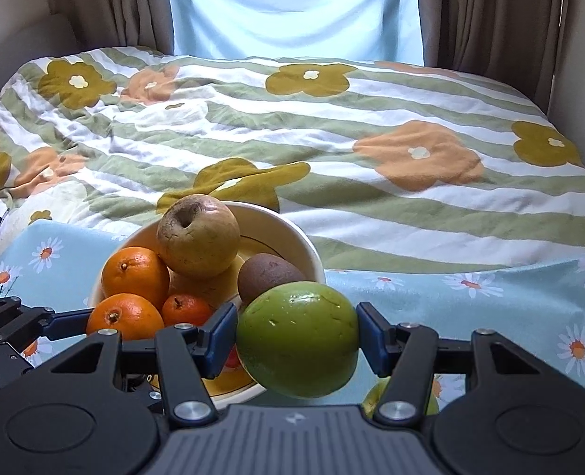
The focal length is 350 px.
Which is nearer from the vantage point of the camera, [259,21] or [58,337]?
[58,337]

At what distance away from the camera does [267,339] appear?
12.1 cm

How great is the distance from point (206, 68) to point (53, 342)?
3.463ft

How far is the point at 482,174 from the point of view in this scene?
0.643 metres

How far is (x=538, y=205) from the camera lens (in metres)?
0.550

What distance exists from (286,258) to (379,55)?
1330 mm

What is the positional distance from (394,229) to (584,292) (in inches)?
13.87

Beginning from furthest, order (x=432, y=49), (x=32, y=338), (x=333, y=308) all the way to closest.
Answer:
(x=432, y=49) > (x=32, y=338) > (x=333, y=308)

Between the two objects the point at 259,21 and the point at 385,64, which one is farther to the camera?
the point at 259,21

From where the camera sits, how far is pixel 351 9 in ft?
3.899

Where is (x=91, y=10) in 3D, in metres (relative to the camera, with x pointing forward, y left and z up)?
(1.153, 0.933, 1.040)

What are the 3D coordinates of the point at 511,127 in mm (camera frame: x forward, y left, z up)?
(776, -594, 294)

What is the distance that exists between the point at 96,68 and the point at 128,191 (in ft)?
2.675

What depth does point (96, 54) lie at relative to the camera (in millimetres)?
1161

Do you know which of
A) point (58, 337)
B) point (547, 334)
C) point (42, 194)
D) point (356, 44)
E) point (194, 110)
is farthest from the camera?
point (356, 44)

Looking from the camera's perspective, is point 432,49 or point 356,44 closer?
point 432,49

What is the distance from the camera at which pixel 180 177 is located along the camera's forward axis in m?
0.737

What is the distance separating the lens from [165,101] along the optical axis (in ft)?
3.307

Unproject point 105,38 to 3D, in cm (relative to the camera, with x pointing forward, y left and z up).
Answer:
(126.2, 87.8, 92.3)

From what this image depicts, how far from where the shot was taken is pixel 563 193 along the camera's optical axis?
0.553 m

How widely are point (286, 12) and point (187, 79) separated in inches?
22.29

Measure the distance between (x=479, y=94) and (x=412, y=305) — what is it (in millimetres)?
929

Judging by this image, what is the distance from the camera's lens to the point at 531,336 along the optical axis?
238 millimetres
